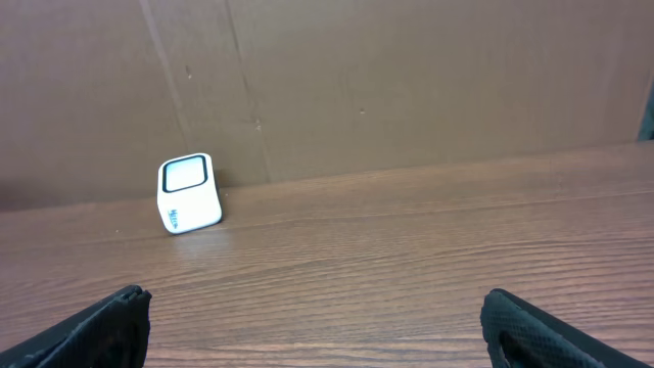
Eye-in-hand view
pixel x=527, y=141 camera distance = 59.5 centimetres
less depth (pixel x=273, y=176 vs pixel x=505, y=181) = pixel x=505, y=181
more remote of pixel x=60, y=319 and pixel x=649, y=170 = pixel x=649, y=170
